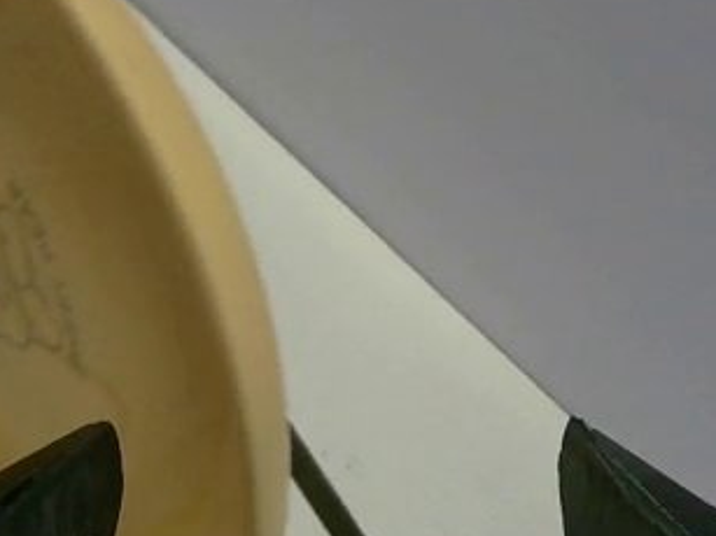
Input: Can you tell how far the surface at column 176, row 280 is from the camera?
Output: 14.4 centimetres
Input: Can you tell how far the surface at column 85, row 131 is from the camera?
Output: 15.0 centimetres
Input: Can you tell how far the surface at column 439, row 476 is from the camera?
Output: 44.1 centimetres
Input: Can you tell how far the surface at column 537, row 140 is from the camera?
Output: 45.4 centimetres
